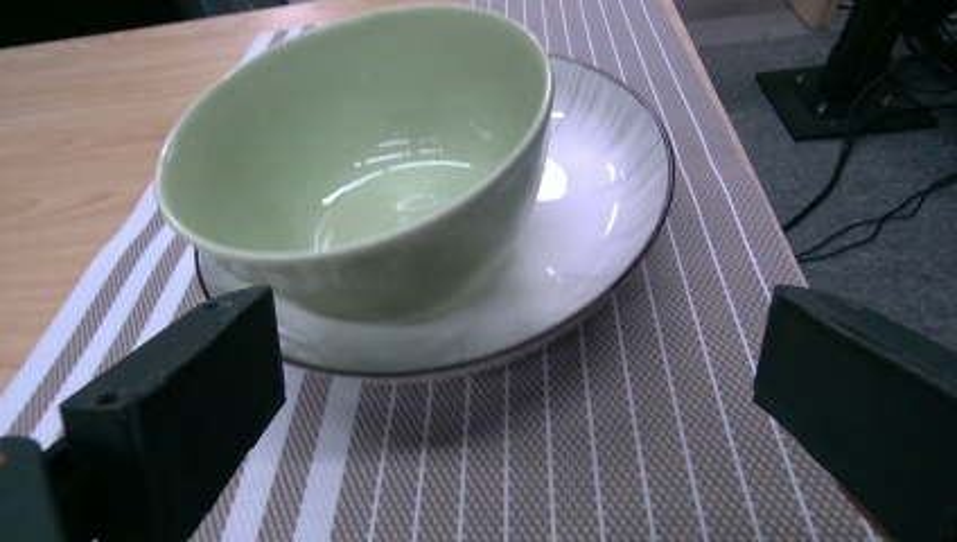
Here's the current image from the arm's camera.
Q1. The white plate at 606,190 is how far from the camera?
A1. 20 cm.

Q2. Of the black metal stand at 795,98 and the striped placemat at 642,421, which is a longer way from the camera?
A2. The black metal stand.

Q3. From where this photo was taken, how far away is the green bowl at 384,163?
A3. 21 cm.

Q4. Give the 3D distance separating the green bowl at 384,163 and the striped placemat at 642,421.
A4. 14 cm.

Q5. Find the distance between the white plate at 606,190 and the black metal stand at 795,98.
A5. 138 cm.

